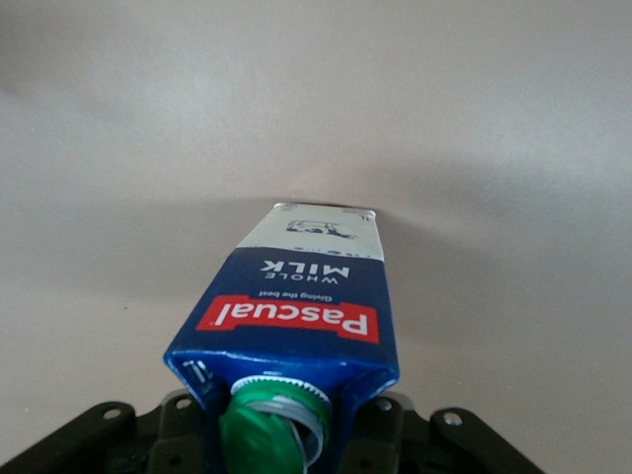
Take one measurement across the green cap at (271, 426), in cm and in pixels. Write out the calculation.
Actual size ≈ 3.2 cm
Edge pixels: (219, 426), (329, 426)
Apparent size = 329 - 219 = 110 px
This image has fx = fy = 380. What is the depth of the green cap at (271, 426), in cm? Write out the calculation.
Distance from the camera = focal length * actual size / apparent size = 380 * 3.2 / 110 = 11.1 cm
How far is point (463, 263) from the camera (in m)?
0.32
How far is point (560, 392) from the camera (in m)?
0.35
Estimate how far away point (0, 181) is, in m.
0.31
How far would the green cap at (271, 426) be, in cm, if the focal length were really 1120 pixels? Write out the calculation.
Distance from the camera = focal length * actual size / apparent size = 1120 * 3.2 / 110 = 32.6 cm
